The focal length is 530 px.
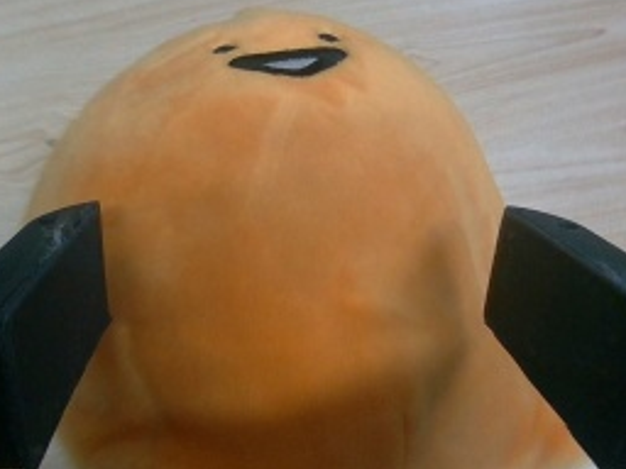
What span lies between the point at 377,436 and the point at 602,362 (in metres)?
0.083

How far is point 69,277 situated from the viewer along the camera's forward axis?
0.274ft

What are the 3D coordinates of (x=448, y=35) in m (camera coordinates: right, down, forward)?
(0.066, -0.098, 0.267)

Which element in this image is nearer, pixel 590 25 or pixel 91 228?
pixel 91 228

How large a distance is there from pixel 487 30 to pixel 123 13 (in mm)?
180

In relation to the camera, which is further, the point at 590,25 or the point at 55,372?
the point at 590,25

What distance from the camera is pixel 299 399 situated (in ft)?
0.468

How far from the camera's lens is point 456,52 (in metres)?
0.262

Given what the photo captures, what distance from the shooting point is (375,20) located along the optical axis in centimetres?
26.5

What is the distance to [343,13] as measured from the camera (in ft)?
0.870

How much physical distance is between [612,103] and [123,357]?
242mm

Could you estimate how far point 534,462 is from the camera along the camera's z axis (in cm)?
18.3

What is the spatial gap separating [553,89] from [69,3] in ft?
0.777

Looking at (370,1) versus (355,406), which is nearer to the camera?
(355,406)

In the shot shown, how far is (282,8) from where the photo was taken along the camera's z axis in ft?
0.859

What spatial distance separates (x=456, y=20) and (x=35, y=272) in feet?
0.836

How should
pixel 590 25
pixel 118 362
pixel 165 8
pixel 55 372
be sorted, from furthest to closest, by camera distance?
pixel 590 25, pixel 165 8, pixel 118 362, pixel 55 372

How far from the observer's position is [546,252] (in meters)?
0.093

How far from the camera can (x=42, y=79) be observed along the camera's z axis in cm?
22.6

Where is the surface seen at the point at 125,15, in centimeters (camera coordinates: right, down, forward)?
(-9.2, -10.8, 24.8)

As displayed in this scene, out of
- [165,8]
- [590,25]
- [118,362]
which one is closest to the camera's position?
[118,362]

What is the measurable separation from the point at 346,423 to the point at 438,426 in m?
0.034

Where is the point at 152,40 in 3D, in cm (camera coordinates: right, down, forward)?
(-7.6, -9.3, 24.4)
